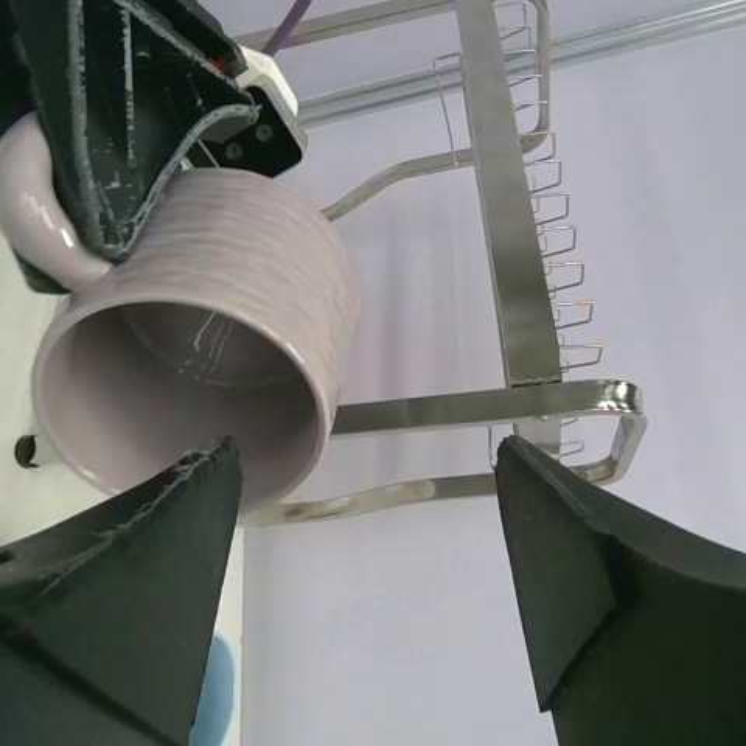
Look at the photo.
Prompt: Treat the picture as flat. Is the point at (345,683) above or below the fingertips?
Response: below

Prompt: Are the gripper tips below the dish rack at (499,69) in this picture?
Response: yes

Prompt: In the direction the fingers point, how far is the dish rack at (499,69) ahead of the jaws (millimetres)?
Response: approximately 385 millimetres

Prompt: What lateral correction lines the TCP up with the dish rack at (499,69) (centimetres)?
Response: right by 9.4 centimetres

